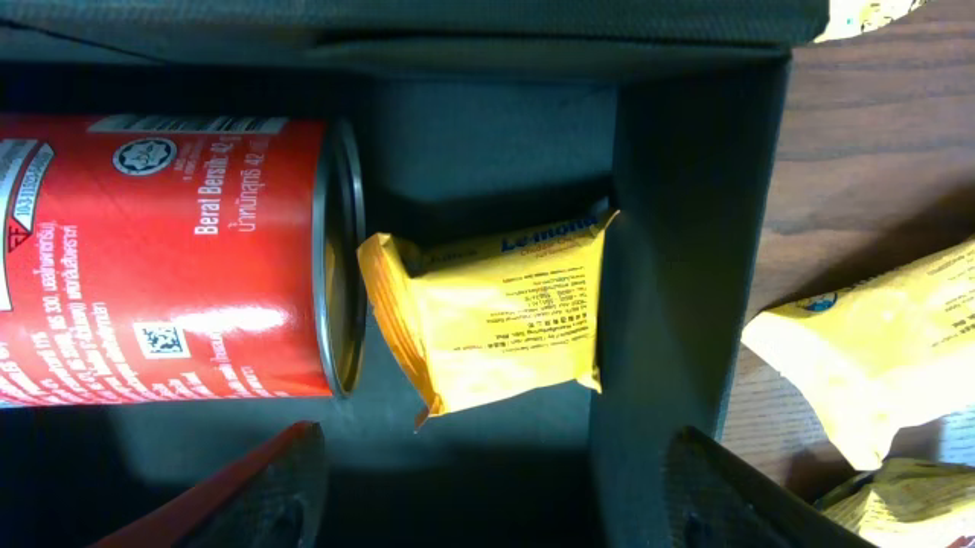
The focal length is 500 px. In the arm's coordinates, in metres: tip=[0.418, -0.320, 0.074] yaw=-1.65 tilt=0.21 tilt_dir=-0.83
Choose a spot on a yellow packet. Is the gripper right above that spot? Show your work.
Yellow packet: at (485, 303)
Where the gripper would land: (462, 340)
Gap right in the picture ≈ 0.006 m
Gap up in the picture ≈ 0.012 m
Picture right, in the arm's axes = (cos(yaw), sin(yaw)) = (cos(-1.65), sin(-1.65)) = (-0.079, -0.997)
Picture up, in the arm's axes = (-sin(yaw), cos(yaw)) = (0.997, -0.079)
Move = gap right * picture right + gap up * picture up = 0.006 * (-0.079, -0.997) + 0.012 * (0.997, -0.079) = (0.011, -0.007) m
Goal = tip + move = (0.418, -0.320) + (0.011, -0.007) = (0.429, -0.327) m
Length of the move = sqrt(0.011^2 + (-0.007)^2) = 0.013 m
Lined up (within 0.02 m)? 0.013 < 0.02, so yes
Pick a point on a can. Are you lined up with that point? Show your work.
Can: at (185, 291)
Where the gripper would land: (462, 340)
Gap right in the picture ≈ -0.054 m
Gap up in the picture ≈ 0.031 m
Picture right, in the arm's axes = (cos(yaw), sin(yaw)) = (cos(-1.65), sin(-1.65)) = (-0.079, -0.997)
Picture up, in the arm's axes = (-sin(yaw), cos(yaw)) = (0.997, -0.079)
Move = gap right * picture right + gap up * picture up = -0.054 * (-0.079, -0.997) + 0.031 * (0.997, -0.079) = (0.035, 0.051) m
Goal = tip + move = (0.418, -0.320) + (0.035, 0.051) = (0.453, -0.269) m
Length of the move = sqrt(0.035^2 + 0.051^2) = 0.062 m
Lined up (within 0.02 m)? 0.062 >= 0.02, so no
